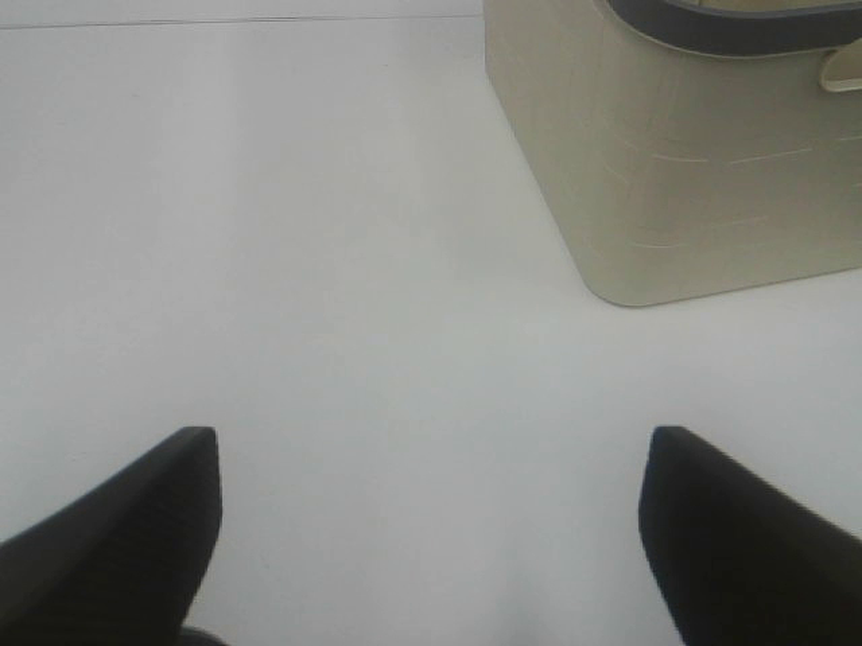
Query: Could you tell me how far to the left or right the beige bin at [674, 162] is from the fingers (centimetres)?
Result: Best guess: 12.7 centimetres to the right.
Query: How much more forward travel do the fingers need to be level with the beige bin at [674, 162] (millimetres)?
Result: 239 millimetres ahead.
